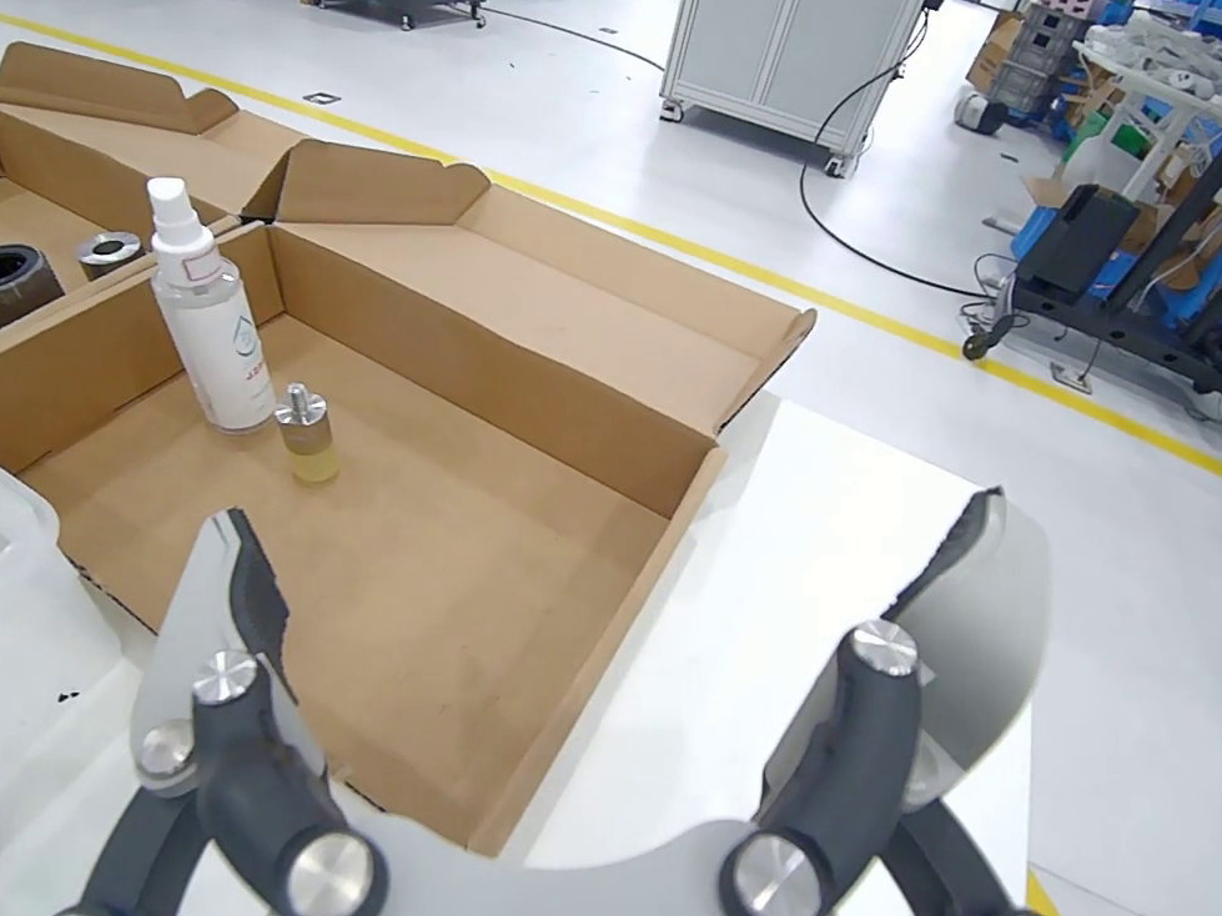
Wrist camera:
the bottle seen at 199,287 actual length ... 0.139 m
